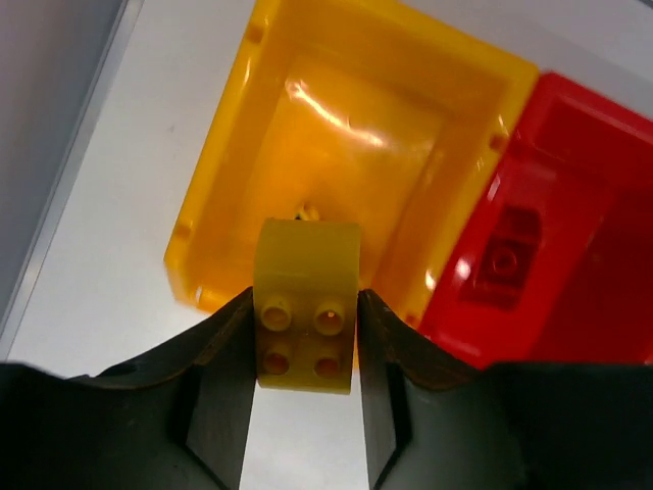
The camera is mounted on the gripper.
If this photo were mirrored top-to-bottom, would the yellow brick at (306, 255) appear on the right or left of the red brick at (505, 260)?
left
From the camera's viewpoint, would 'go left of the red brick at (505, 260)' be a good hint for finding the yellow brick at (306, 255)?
yes
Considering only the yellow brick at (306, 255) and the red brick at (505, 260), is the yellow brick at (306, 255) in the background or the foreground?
the foreground
